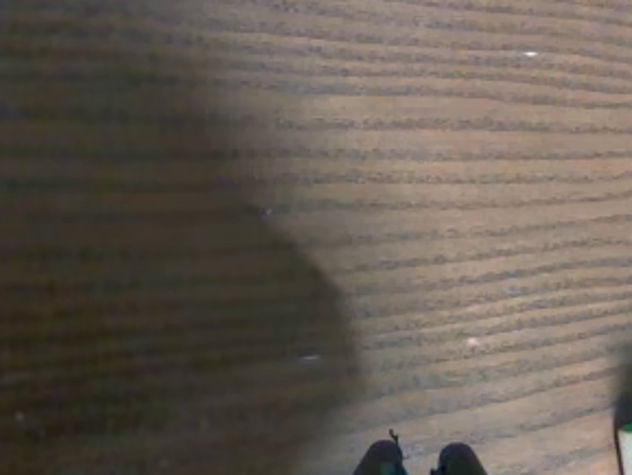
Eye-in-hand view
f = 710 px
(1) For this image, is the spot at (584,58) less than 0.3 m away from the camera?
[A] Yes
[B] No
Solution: A
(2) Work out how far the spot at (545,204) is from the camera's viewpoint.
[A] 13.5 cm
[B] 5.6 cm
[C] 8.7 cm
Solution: A
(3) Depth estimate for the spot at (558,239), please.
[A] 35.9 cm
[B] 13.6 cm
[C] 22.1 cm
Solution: B
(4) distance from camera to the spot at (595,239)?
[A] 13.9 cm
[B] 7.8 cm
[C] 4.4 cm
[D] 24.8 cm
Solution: A
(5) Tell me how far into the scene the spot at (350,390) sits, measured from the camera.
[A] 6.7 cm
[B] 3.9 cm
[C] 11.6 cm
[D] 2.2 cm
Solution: C
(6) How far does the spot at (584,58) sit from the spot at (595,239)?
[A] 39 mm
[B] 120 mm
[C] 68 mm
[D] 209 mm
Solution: A
